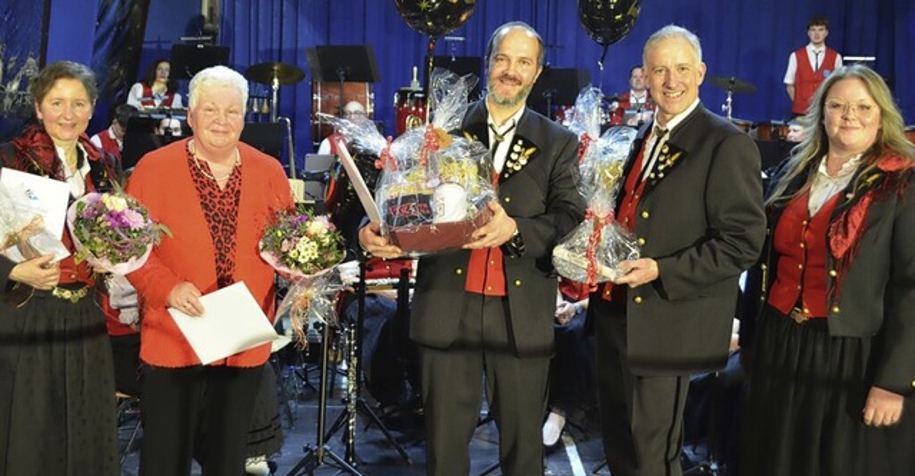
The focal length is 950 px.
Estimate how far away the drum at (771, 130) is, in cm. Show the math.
Edges: (755, 131), (787, 128)
Real size ≈ 41.0 cm
Size in pixels = √((787 - 755)² + (131 - 128)²) = 32 px
Depth = focal length × real size / size in pixels = 950 × 41.0 / 32 = 1217.2 cm
